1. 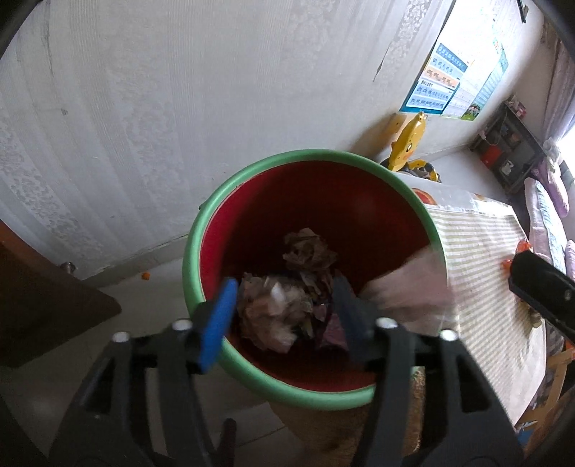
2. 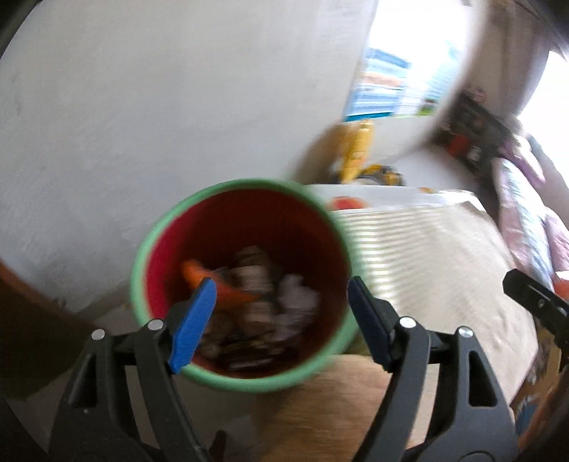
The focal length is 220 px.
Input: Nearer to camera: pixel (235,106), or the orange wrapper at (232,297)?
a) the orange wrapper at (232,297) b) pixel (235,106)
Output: a
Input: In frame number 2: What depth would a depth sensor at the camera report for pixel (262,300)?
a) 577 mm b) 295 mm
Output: b
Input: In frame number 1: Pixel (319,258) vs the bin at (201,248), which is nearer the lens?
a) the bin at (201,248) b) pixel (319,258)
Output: a
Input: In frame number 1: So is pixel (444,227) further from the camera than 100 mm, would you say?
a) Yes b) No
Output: a
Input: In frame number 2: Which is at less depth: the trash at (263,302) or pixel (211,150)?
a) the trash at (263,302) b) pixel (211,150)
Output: a
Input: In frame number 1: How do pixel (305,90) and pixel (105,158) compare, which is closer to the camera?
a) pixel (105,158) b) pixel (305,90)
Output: a
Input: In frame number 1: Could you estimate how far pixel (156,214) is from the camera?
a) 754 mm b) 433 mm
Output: b
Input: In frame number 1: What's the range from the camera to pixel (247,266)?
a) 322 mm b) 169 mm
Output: a
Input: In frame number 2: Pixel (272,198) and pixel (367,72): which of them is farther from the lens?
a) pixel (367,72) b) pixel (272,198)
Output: a
